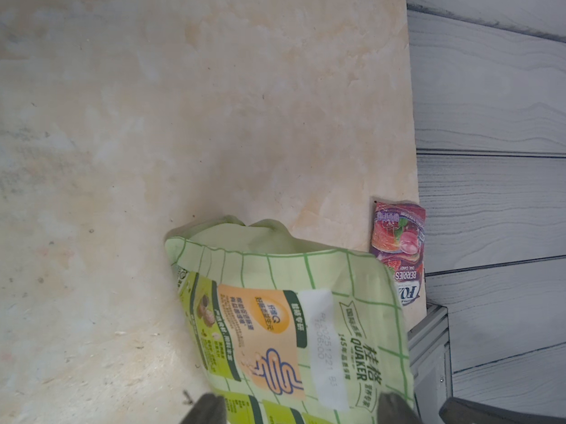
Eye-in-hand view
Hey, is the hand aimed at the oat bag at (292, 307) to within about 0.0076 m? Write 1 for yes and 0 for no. 0
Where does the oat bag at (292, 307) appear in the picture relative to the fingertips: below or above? Above.
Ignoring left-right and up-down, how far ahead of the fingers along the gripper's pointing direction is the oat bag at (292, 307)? Roughly 6.3 cm.
